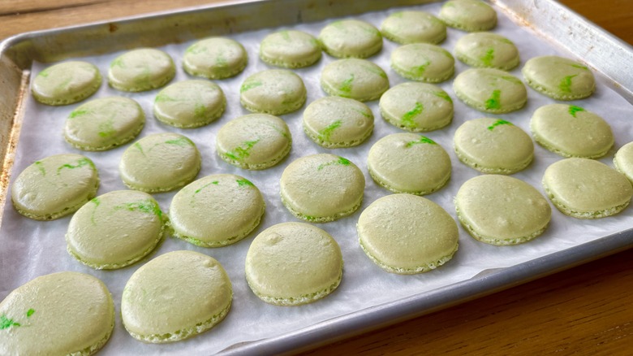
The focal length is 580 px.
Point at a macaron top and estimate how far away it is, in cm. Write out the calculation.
Position in the image: (66, 83)
Endpoints: (31, 91), (101, 75)
Apparent size = √((101 − 31)² + (91 − 75)²) = 72 px
Physical size ≈ 4.1 cm
Depth = focal length × physical size / apparent size = 580 × 4.1 / 72 = 33.0 cm
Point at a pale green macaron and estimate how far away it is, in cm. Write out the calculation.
Position in the image: (175, 297)
Endpoints: (122, 318), (228, 277)
Apparent size = √((228 − 122)² + (318 − 277)²) = 114 px
Physical size ≈ 4.6 cm
Depth = focal length × physical size / apparent size = 580 × 4.6 / 114 = 23.4 cm
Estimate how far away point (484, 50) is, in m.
0.365
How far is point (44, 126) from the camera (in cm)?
31.5
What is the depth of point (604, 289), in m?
0.246
